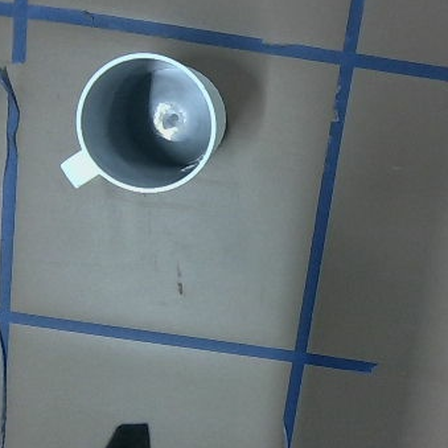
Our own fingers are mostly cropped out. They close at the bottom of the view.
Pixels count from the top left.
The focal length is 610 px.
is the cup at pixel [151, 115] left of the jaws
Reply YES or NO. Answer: YES.
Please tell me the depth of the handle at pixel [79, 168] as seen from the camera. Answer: 46.3cm.
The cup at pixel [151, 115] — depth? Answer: 45.9cm.
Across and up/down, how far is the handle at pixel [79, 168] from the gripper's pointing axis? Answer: Left by 16.8cm; up by 6.4cm.
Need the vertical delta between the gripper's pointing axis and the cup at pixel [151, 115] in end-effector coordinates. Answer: Up by 10.4cm.
